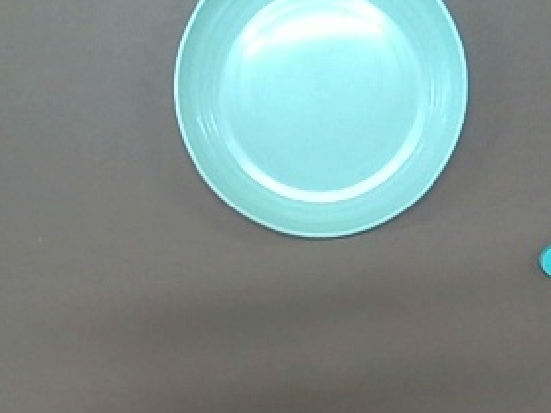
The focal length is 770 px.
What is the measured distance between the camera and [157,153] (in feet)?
1.84

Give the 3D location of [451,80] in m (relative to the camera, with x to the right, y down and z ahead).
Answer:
(0.119, -0.084, 0.527)

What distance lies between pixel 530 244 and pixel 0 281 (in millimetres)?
395

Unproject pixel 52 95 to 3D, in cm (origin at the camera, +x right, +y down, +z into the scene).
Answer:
(-15.7, -7.6, 55.6)

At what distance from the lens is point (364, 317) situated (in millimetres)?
570

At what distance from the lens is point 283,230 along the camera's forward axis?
1.788 ft

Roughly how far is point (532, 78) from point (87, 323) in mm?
369

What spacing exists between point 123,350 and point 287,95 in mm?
226

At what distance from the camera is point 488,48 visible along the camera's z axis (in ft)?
1.78

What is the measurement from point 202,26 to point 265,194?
0.393ft

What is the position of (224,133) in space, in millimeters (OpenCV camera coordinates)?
(-35, -50, 546)

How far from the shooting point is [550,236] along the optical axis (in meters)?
0.56

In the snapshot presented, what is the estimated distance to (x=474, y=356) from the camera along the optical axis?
0.57 meters

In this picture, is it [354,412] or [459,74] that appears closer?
[459,74]

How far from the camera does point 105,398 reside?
584 millimetres

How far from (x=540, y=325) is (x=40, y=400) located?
389 mm

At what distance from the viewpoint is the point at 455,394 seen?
57.6cm

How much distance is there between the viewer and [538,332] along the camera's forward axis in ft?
1.86

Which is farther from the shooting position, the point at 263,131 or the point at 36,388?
the point at 36,388

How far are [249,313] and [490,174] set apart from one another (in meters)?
0.20
